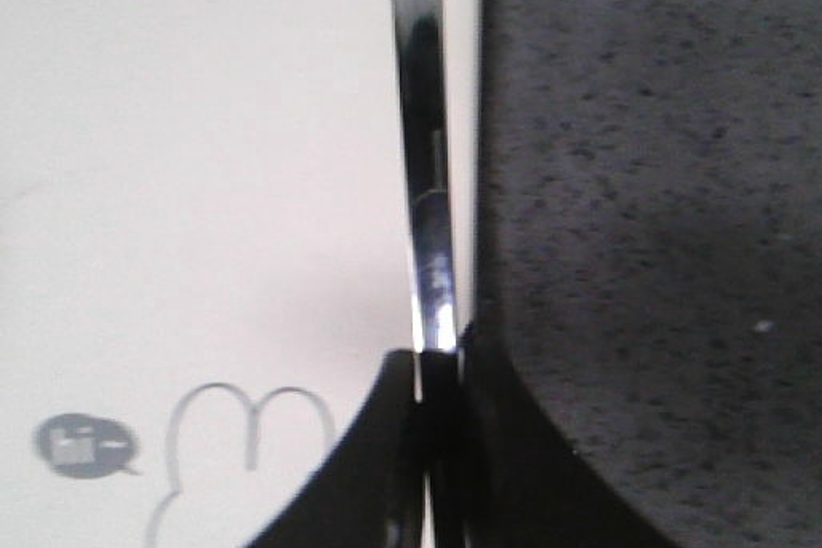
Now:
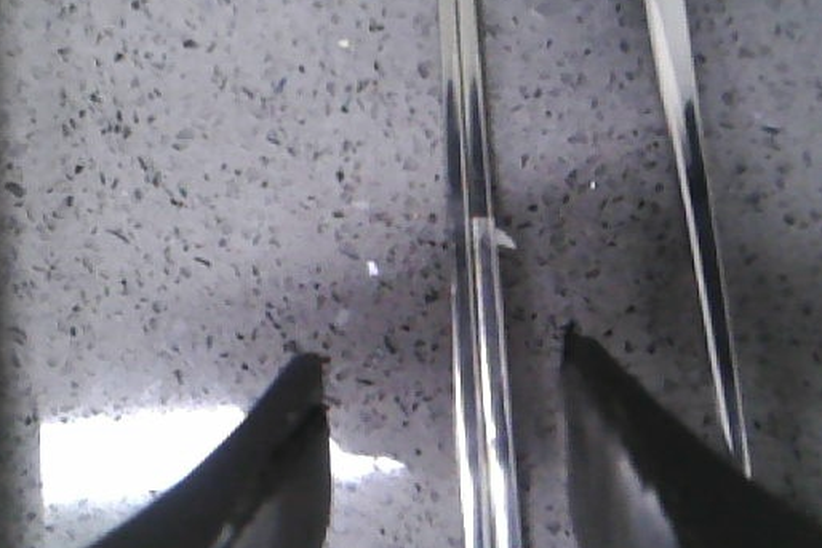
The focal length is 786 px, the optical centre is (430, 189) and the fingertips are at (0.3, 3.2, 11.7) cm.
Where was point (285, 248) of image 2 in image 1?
[715, 264]
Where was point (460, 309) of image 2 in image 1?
out of view
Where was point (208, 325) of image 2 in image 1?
[646, 316]
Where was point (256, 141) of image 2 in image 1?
[697, 174]
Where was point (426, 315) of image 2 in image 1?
out of view
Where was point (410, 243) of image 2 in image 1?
out of view
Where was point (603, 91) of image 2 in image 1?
out of view
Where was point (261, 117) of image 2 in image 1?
[702, 156]
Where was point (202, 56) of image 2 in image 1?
[656, 103]
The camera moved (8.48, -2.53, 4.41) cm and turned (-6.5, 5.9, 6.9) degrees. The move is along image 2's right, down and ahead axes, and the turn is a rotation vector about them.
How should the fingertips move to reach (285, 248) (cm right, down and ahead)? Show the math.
Match in image 1: (715, 264)
Lens distortion: small
With the camera's turn undone = (715, 264) rotated by (6.5, -5.9, -6.9) degrees = (627, 145)
Disparity in x = 627 − 285 = 342 px
Pixels from centre = 627 − 430 = 197 px
Depth = (focal length × move right − pixels from centre × move ahead) / disparity = (786 × 8.48 − 197 × 4.41) / 342 = (6665.28 − 868.77) / 342 = 5796.51 / 342 = 16.9 cm
Right of the camera = (x − centre x) × depth / focal length = (285 − 430) × 16.9 / 786 = -3.1 cm
Down from the camera = (y − centre y) × depth / focal length = (248 − 189) × 16.9 / 786 = 1.3 cm
From the fingertips = (right, down, depth) − fingertips = (-3.1, 1.3, 16.9) − (0.3, 3.2, 11.7) = (-3.4, -1.9, 5.2) cm
Between the fingers? no
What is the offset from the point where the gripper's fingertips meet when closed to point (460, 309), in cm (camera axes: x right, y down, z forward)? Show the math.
Match in image 1: out of view, so can't triangulate
Depth by eye ≈ 16.8 cm
Right of the camera = (x − centre x) × depth / focal length = (460 − 430) × 16.8 / 786 = 0.6 cm
Down from the camera = (y − centre y) × depth / focal length = (309 − 189) × 16.8 / 786 = 2.6 cm
From the fingertips = (right, down, depth) − fingertips = (0.6, 2.6, 16.8) − (0.3, 3.2, 11.7) = (0.3, -0.6, 5.1) cm
Between the fingers? no
